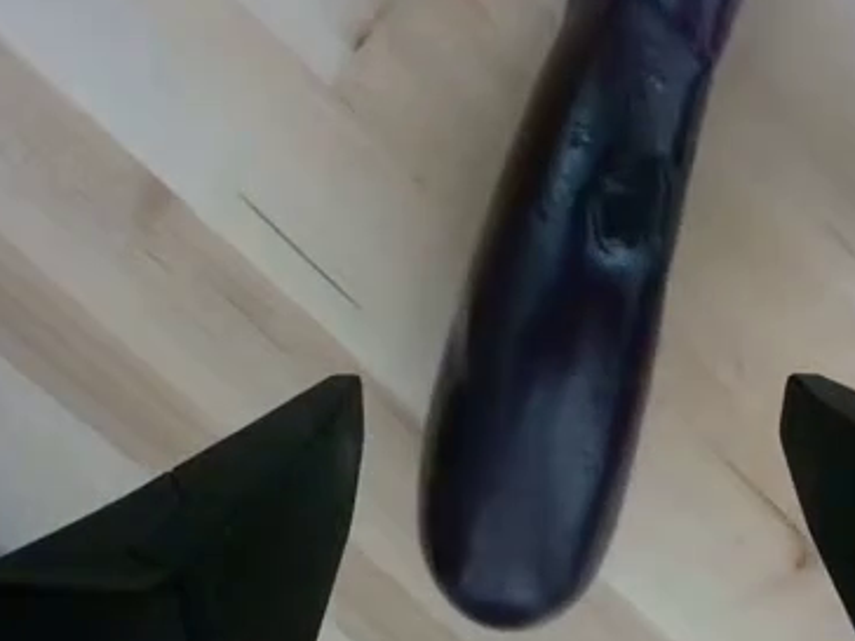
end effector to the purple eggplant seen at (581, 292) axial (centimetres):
3
